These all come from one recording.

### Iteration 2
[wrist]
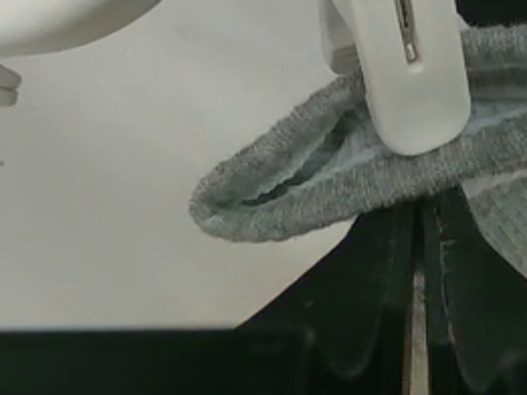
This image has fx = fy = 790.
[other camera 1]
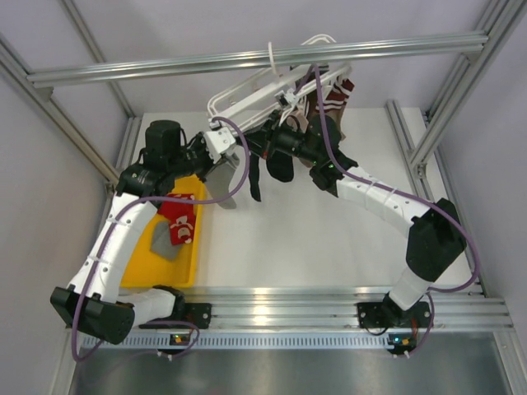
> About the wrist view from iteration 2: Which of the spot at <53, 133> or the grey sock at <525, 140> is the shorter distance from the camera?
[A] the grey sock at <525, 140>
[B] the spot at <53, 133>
A
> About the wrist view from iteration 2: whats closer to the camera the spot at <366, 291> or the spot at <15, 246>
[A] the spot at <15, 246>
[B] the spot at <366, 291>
B

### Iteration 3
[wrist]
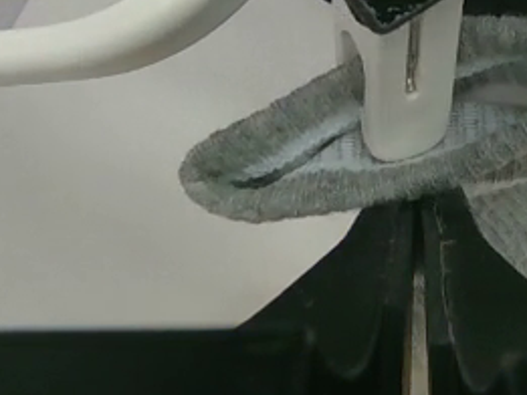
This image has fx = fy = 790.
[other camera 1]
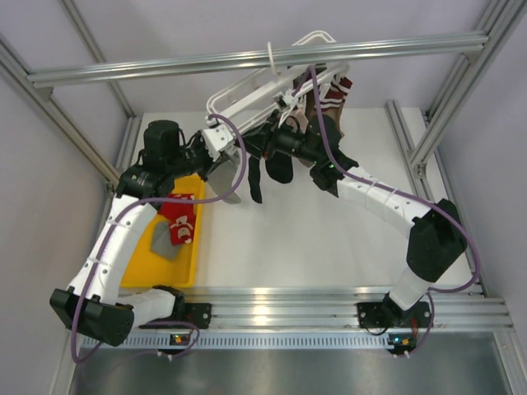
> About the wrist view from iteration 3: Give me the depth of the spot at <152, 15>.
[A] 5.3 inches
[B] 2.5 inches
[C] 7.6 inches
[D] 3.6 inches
D
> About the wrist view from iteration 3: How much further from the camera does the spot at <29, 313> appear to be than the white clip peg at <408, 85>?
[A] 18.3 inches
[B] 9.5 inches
A
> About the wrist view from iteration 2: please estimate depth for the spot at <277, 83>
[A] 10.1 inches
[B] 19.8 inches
B
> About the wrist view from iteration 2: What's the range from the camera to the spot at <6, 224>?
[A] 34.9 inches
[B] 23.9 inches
B
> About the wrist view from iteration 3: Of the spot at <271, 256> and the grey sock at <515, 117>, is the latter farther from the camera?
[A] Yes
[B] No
B
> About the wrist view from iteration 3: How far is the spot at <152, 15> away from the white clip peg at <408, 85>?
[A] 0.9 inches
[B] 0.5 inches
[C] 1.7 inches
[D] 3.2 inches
C
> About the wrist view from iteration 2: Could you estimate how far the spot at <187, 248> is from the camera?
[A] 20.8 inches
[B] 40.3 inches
A
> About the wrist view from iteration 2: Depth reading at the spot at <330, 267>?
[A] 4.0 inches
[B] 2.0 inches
A
